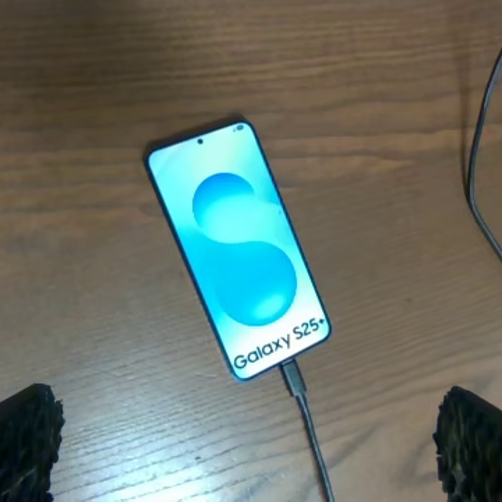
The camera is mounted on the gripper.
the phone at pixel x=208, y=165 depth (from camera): 29 cm
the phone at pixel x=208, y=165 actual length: 16 cm
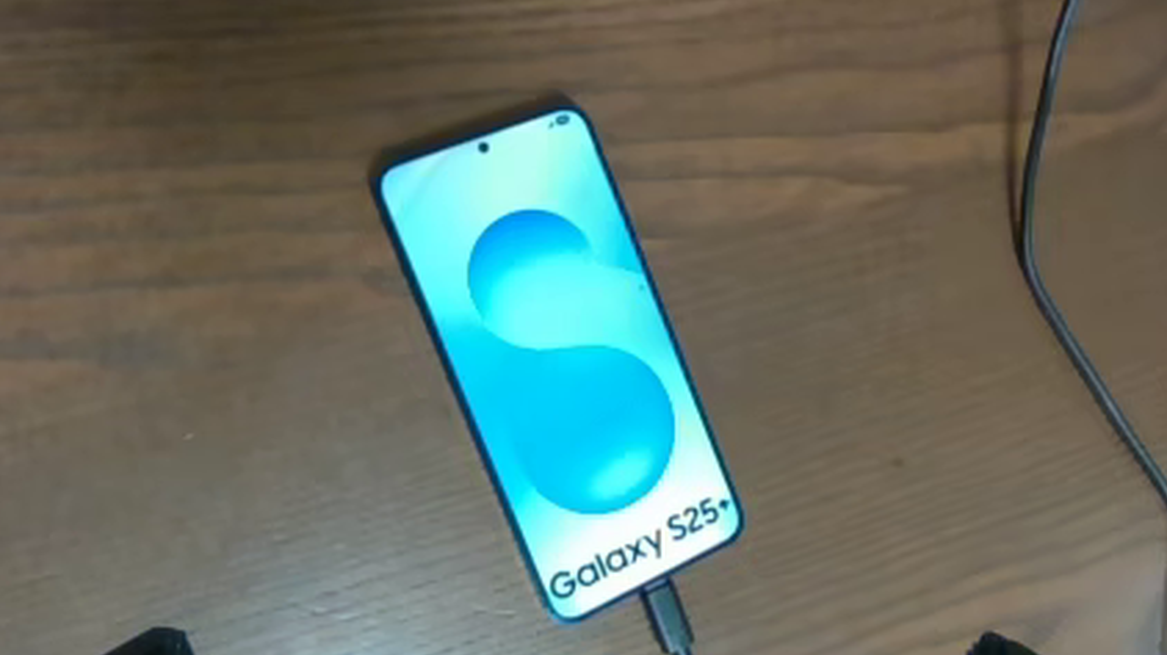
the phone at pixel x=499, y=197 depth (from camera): 29 cm
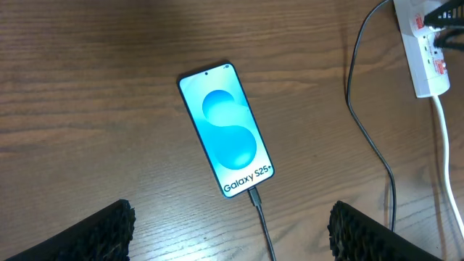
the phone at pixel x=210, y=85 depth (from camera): 29 cm
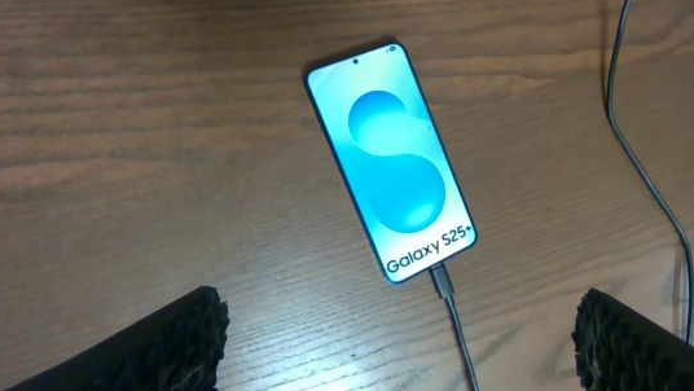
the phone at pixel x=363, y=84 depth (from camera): 29 cm
